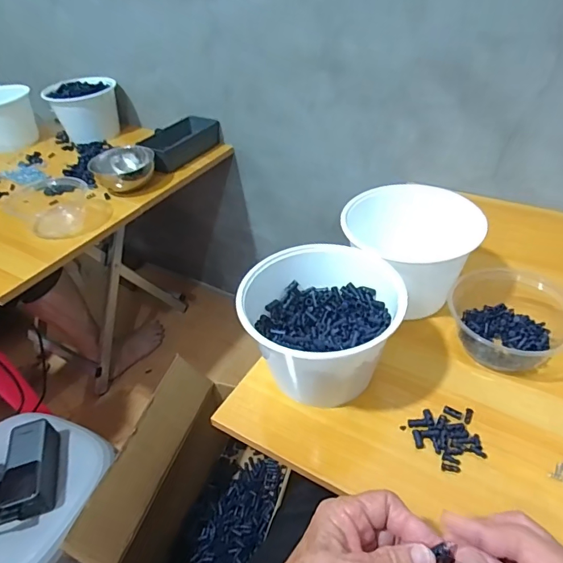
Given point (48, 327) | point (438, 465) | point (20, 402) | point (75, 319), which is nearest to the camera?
point (438, 465)

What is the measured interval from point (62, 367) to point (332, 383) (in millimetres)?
1035

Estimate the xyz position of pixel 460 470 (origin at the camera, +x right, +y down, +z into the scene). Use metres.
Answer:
(0.172, 0.181, 0.406)

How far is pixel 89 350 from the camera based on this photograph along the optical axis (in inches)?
44.20

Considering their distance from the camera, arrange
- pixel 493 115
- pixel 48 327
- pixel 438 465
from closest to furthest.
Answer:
1. pixel 438 465
2. pixel 493 115
3. pixel 48 327

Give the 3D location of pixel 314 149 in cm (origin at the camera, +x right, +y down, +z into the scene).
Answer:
(6.9, -26.9, 91.9)

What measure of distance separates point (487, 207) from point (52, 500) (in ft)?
2.709

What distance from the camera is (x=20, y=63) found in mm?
1320

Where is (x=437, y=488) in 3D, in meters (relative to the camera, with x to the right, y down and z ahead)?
(0.148, 0.196, 0.401)

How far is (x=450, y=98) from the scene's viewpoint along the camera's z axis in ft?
2.426

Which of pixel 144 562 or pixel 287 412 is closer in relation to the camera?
pixel 287 412

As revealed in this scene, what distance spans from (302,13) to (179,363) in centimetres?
63.8

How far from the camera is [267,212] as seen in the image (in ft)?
3.718

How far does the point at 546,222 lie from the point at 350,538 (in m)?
0.634

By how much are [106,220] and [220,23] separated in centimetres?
43.6

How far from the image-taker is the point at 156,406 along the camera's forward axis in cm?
73.6

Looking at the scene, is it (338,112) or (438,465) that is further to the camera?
(338,112)

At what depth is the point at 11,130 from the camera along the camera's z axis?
1113 millimetres

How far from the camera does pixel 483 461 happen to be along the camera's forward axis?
411mm

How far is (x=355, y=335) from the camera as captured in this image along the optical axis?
465mm

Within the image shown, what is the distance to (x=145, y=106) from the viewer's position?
1110 mm

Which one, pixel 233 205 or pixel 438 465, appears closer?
pixel 438 465

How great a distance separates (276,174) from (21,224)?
0.541m
